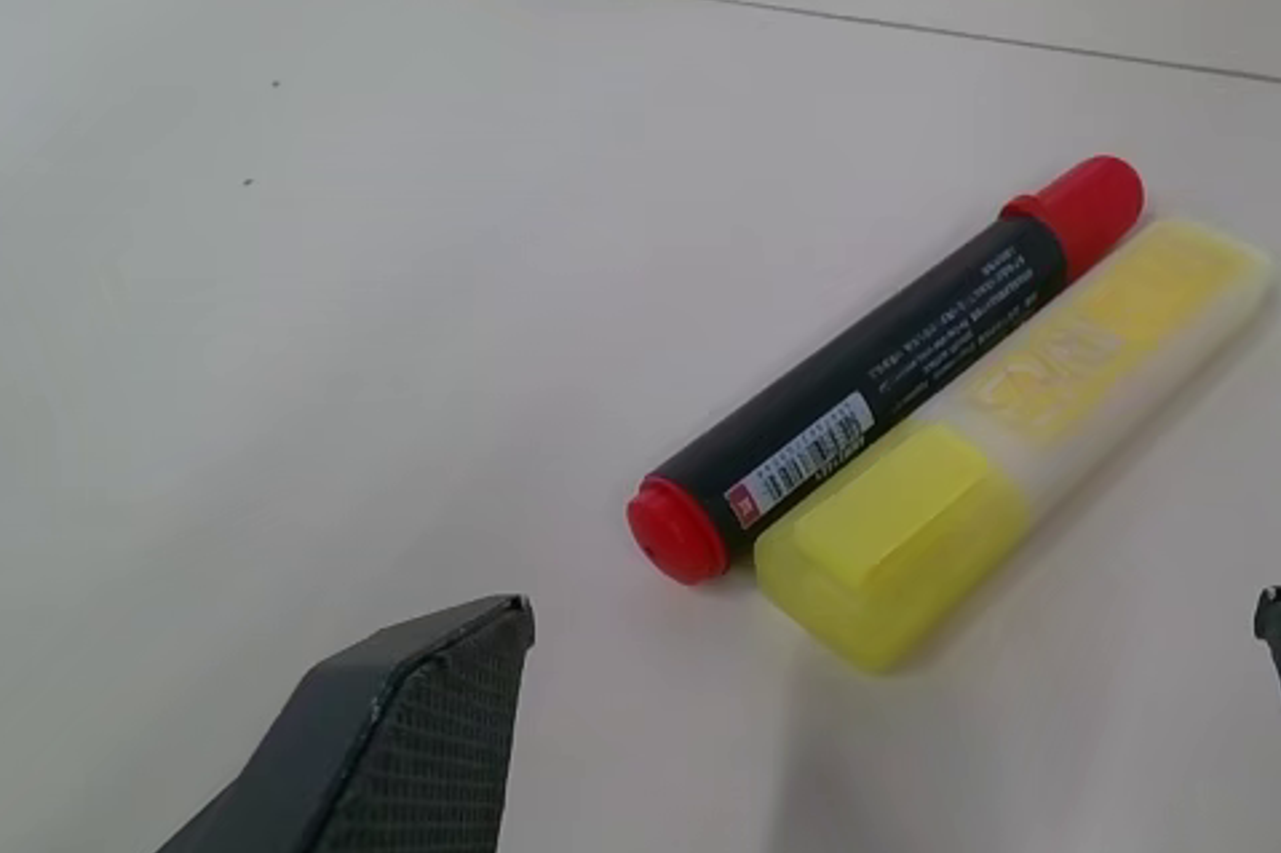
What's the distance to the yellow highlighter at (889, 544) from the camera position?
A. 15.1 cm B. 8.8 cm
A. 15.1 cm
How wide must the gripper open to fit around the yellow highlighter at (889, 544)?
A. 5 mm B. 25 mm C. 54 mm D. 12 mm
B. 25 mm
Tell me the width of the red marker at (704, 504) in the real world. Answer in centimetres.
1.7 cm
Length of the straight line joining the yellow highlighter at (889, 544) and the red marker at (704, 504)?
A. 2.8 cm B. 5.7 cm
A. 2.8 cm
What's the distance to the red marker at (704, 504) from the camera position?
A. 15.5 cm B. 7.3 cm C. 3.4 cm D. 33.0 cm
A. 15.5 cm
